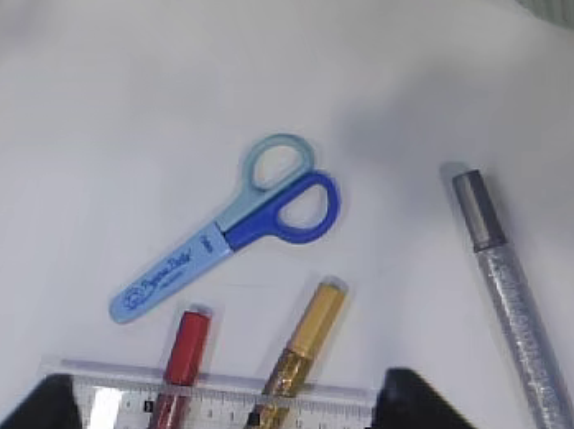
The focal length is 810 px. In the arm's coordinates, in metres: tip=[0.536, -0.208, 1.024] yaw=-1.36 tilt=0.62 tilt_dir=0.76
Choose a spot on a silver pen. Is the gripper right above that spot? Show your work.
Silver pen: pixel (551, 411)
Going straight down, the gripper lands at: (406, 332)
Error right in the picture ≈ 0.055 m
Error up in the picture ≈ -0.029 m
Picture right, in the arm's axes = (cos(yaw), sin(yaw)) = (cos(-1.36), sin(-1.36)) = (0.209, -0.978)
Picture up, in the arm's axes = (-sin(yaw), cos(yaw)) = (0.978, 0.209)
Move = error right × picture right + error up × picture up = 0.055 × (0.209, -0.978) + (-0.029) × (0.978, 0.209) = (-0.017, -0.060) m
New position = tip + move = (0.536, -0.208) + (-0.017, -0.060) = (0.519, -0.268) m
Length of the move = √((-0.017)² + (-0.060)²) = 0.062 m
Lined up (within 0.02 m)? 0.062 ≥ 0.02, so no
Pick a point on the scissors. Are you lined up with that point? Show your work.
Scissors: pixel (249, 219)
Going straight down, the gripper lands at: (406, 332)
Error right in the picture ≈ -0.069 m
Error up in the picture ≈ 0.051 m
Picture right, in the arm's axes = (cos(yaw), sin(yaw)) = (cos(-1.36), sin(-1.36)) = (0.209, -0.978)
Picture up, in the arm's axes = (-sin(yaw), cos(yaw)) = (0.978, 0.209)
Move = error right × picture right + error up × picture up = -0.069 × (0.209, -0.978) + 0.051 × (0.978, 0.209) = (0.035, 0.078) m
New position = tip + move = (0.536, -0.208) + (0.035, 0.078) = (0.571, -0.130) m
Length of the move = √(0.035² + 0.078²) = 0.085 m
Lined up (within 0.02 m)? 0.085 ≥ 0.02, so no
